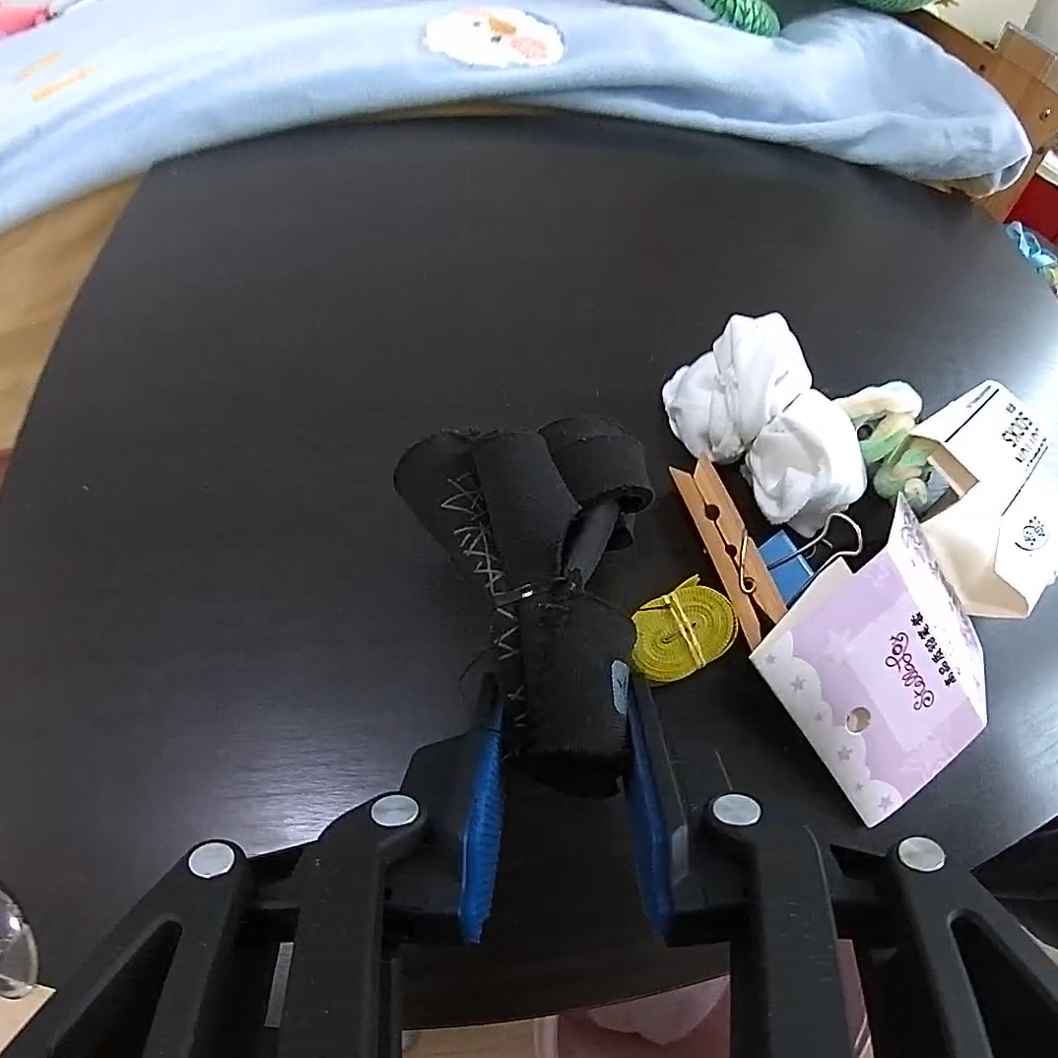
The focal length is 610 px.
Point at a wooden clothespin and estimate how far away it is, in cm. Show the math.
Location: (730, 544)
Edges: (694, 468), (763, 616)
Span in pixels = √((763 − 694)² + (616 − 468)²) = 163 px
Real span ≈ 4.4 cm
Distance from the camera = focal length × real span ÷ span in pixels = 610 × 4.4 ÷ 163 = 16.5 cm
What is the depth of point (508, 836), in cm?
13.1
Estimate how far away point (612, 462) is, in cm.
12.8
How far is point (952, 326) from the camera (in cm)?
24.7
